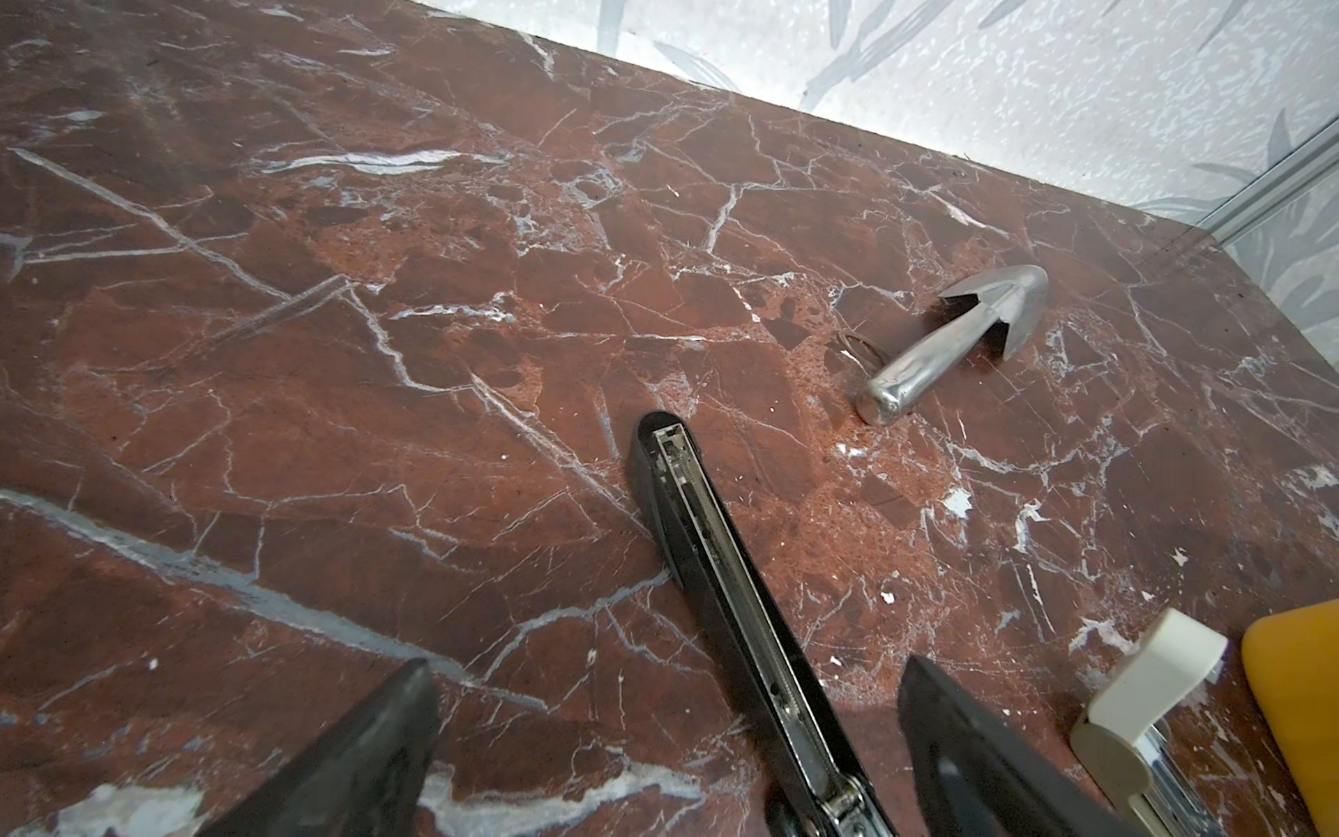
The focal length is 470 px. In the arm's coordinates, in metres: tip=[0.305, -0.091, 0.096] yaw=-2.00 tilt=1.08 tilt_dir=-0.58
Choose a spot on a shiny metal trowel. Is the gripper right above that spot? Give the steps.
Shiny metal trowel: at (1011, 289)
Spot straight below the gripper: (597, 719)
Gap right in the image ≈ 0.273 m
Gap up in the image ≈ 0.244 m
Image right, in the arm's axes = (cos(yaw), sin(yaw)) = (cos(-2.00), sin(-2.00)) = (-0.416, -0.909)
Image up, in the arm's axes = (-sin(yaw), cos(yaw)) = (0.909, -0.416)
Move = gap right × image right + gap up × image up = 0.273 × (-0.416, -0.909) + 0.244 × (0.909, -0.416) = (0.108, -0.350) m
New position = tip + move = (0.305, -0.091) + (0.108, -0.350) = (0.413, -0.441) m
Distance to move = √(0.108² + (-0.350)²) = 0.366 m
Lined up (within 0.02 m)? 0.366 ≥ 0.02, so no
